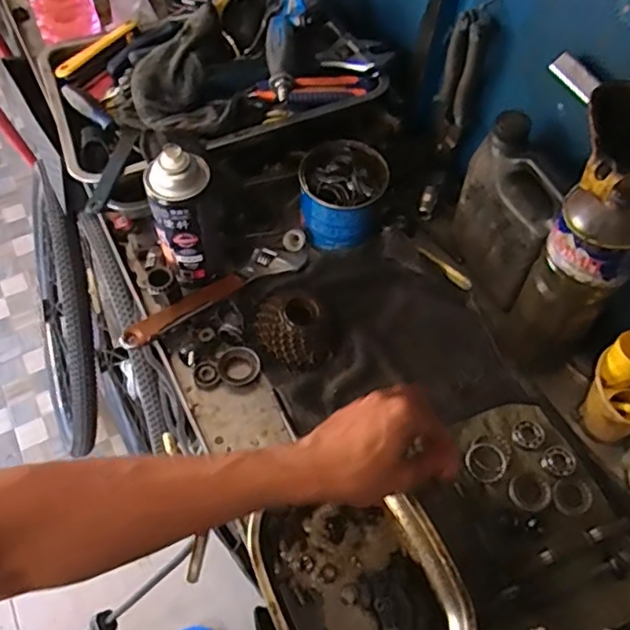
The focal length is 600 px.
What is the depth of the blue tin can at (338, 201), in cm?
71.9
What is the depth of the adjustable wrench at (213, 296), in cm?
68.1
